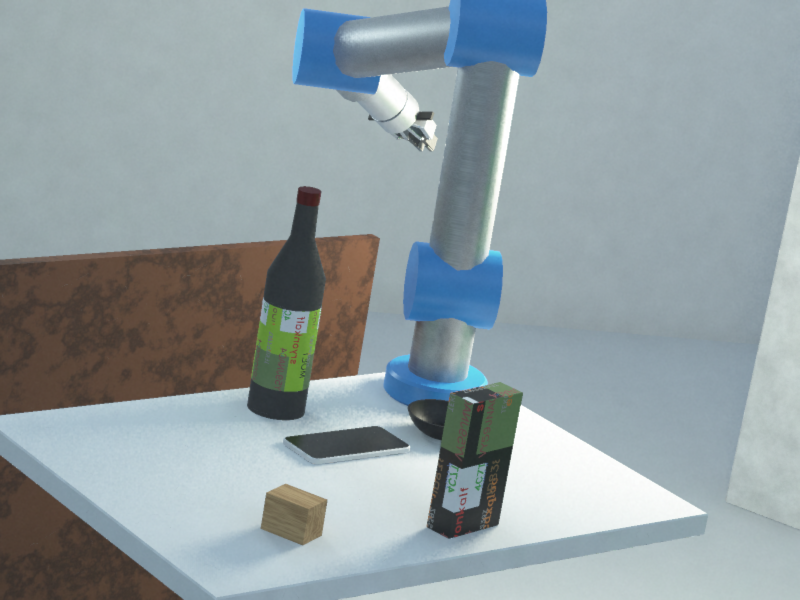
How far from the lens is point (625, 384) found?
5.813 meters

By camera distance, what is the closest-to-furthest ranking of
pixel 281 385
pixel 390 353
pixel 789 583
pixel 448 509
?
pixel 448 509, pixel 281 385, pixel 789 583, pixel 390 353

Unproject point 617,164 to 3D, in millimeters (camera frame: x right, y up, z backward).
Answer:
(510, 317, -6015)

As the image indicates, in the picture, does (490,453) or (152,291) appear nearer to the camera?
(490,453)

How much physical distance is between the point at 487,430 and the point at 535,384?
8.865ft

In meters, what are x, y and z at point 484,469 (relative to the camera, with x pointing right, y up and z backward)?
(0.100, -0.201, -3.043)

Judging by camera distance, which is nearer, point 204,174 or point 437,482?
point 437,482

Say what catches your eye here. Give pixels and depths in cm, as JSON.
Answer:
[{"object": "bottle", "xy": [289, 319], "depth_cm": 327.3}, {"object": "box", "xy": [474, 459], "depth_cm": 302.1}]

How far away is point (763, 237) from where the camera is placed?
242.35 inches

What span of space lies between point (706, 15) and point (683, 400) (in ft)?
2.956

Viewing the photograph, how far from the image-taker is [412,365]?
11.362ft

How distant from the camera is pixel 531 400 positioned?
561.3cm

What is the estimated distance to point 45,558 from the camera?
11.753ft

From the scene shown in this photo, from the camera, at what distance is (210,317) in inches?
142.25

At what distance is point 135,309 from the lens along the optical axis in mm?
3528

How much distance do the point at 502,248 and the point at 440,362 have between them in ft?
8.544

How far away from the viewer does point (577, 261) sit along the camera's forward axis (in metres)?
6.078

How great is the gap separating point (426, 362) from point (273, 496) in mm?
535
